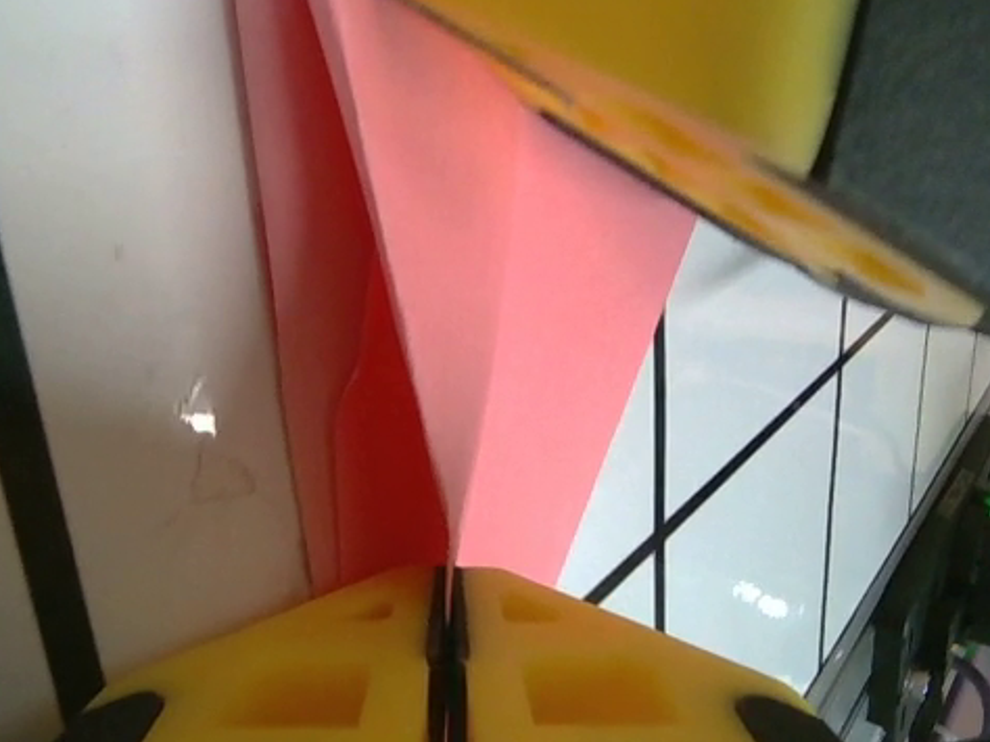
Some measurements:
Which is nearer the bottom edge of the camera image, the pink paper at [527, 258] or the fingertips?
the fingertips
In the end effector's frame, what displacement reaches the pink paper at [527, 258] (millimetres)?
right 10, up 30, forward 29
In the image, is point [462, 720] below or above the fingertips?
below
